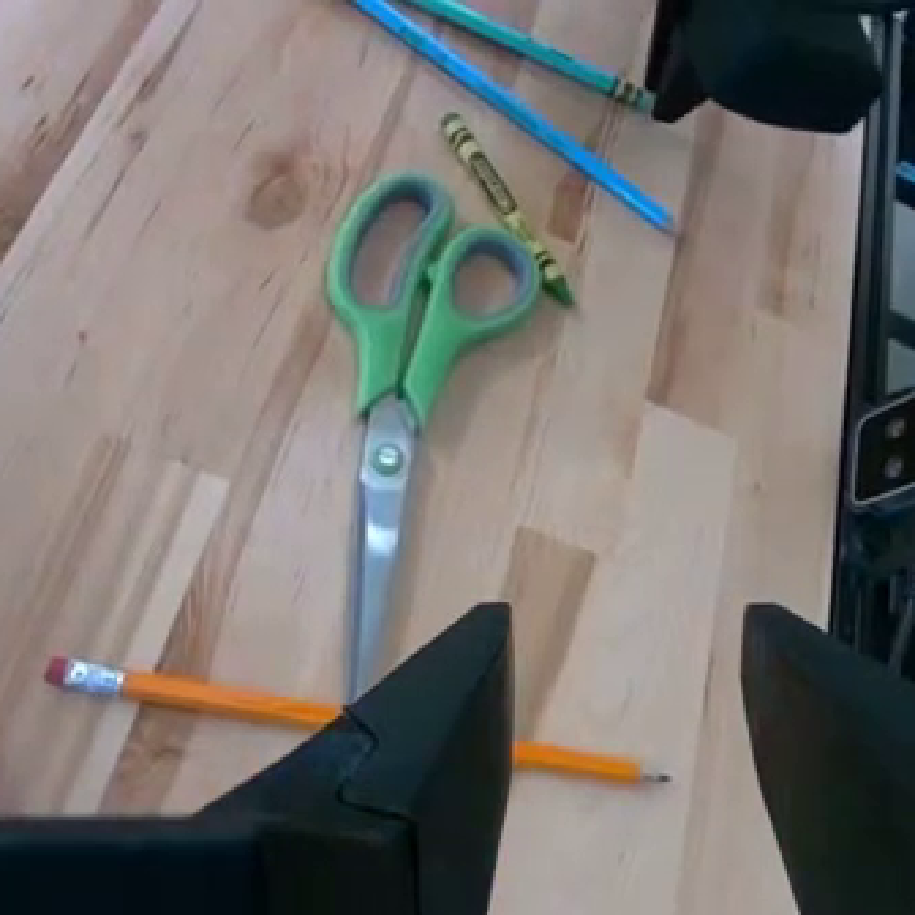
Question: If a reach ended at the orange pencil at (77, 676) instead of the scissors at (404, 358), which way must the arm go to fix it, right or left?
Answer: Right.

Question: From the camera's view, the orange pencil at (77, 676) is not on which side of the scissors at (404, 358): right or left?
Answer: Right.

Question: Leaving out the nearer of the green crayon at (458, 134) and the orange pencil at (77, 676) to the camera, is the green crayon at (458, 134) the one left?
Answer: Yes.

Question: Cropping in from just one edge, from which edge, bottom or top, would the green crayon at (458, 134) survive longer than the scissors at (404, 358)?
Answer: Bottom.

